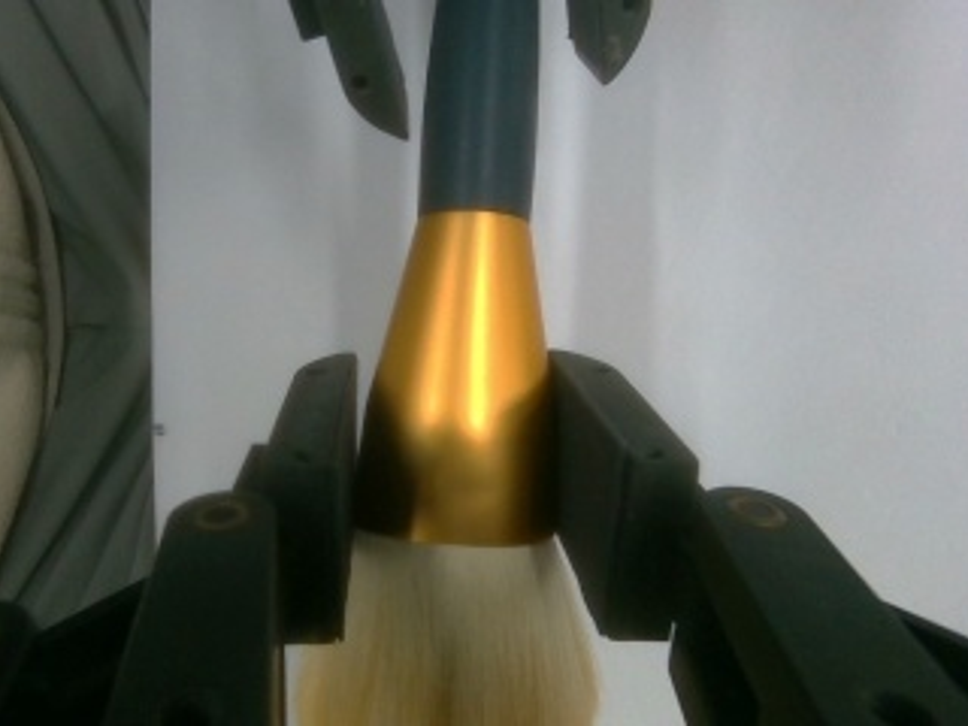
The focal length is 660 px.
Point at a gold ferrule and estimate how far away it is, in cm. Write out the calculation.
Position in the image: (452, 461)
Endpoints: (453, 213), (453, 542)
Span in pixels = 542 − 213 = 329 px
Real span ≈ 4.1 cm
Depth = focal length × real span / span in pixels = 660 × 4.1 / 329 = 8.2 cm
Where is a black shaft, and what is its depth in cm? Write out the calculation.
Position in the image: (485, 52)
Endpoints: (426, 105), (535, 109)
Span in pixels = √((535 − 426)² + (109 − 105)²) = 109 px
Real span ≈ 1.4 cm
Depth = focal length × real span / span in pixels = 660 × 1.4 / 109 = 8.5 cm
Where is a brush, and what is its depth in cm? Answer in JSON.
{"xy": [461, 654], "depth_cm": 7.6}
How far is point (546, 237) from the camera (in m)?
0.169
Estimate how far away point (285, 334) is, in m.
0.176
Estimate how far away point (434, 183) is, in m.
0.085
